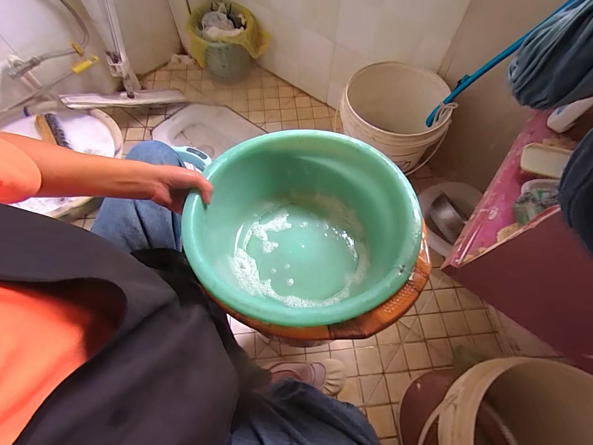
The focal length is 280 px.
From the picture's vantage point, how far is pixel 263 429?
392mm

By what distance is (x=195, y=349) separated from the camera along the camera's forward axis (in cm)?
30.1

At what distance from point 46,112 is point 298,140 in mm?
1089

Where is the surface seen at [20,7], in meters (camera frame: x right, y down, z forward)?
(-0.906, -0.708, 0.924)

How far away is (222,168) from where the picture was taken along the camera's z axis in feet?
1.654

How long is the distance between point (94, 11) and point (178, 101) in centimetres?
39.0

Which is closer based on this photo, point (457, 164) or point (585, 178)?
point (585, 178)

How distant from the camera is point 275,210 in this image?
606 millimetres

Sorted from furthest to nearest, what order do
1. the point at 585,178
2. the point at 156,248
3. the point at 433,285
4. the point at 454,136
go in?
the point at 454,136
the point at 433,285
the point at 156,248
the point at 585,178

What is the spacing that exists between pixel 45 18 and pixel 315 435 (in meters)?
1.452

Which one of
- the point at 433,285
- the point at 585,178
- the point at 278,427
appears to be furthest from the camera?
the point at 433,285

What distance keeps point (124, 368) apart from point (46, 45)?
4.310ft

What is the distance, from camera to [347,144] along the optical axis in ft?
1.719

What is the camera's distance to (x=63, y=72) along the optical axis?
1.057 metres

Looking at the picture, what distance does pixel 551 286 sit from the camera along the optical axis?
1.571 feet

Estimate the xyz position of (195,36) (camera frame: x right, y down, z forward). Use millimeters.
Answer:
(-423, -779, 1180)

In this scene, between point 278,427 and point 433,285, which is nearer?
point 278,427

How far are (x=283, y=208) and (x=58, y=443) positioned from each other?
0.484 m

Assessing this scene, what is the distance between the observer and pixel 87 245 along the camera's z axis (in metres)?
0.275

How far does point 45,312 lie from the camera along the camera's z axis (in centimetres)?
20.2

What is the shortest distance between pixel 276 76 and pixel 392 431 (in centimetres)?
141.4

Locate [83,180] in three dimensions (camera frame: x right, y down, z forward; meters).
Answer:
(-0.293, -0.058, 0.387)

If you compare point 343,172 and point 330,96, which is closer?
point 343,172
